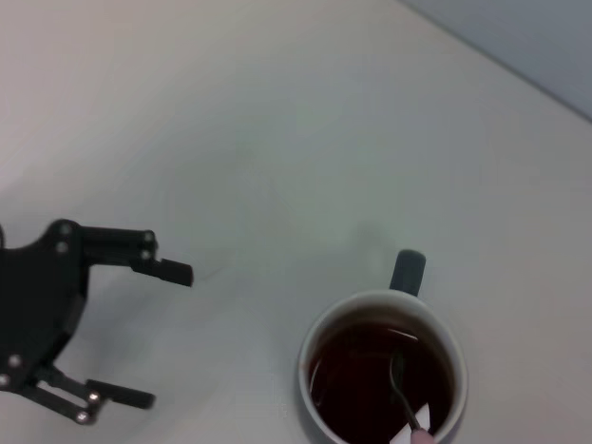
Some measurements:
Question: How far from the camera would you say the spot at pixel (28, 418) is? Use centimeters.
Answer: 35.9

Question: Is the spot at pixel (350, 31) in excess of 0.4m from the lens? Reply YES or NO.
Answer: YES

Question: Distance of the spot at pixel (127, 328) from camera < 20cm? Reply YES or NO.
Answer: NO

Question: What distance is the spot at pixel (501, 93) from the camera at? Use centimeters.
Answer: 43.2

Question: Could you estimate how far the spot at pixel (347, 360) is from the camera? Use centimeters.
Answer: 31.9

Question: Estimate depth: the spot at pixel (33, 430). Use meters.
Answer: 0.356

